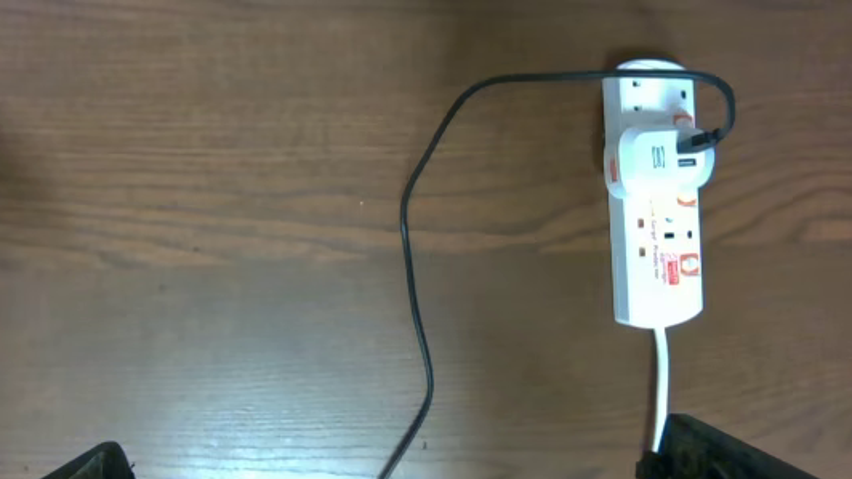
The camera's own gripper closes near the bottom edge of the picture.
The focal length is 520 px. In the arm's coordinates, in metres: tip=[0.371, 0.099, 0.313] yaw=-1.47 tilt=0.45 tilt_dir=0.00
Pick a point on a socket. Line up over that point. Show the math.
Socket: at (657, 209)
Going straight down, the gripper lands at: (359, 339)
Offset right in the picture ≈ 0.228 m
Offset up in the picture ≈ 0.104 m
Picture right, in the arm's axes = (cos(yaw), sin(yaw)) = (cos(-1.47), sin(-1.47)) = (0.101, -0.995)
Picture up, in the arm's axes = (-sin(yaw), cos(yaw)) = (0.995, 0.101)
Move = offset right * picture right + offset up * picture up = 0.228 * (0.101, -0.995) + 0.104 * (0.995, 0.101) = (0.127, -0.216) m
Target = tip + move = (0.371, 0.099) + (0.127, -0.216) = (0.498, -0.117) m
Length of the move = sqrt(0.127^2 + (-0.216)^2) = 0.251 m
Lined up before moving (within 0.02 m)? 0.251 >= 0.02, so no
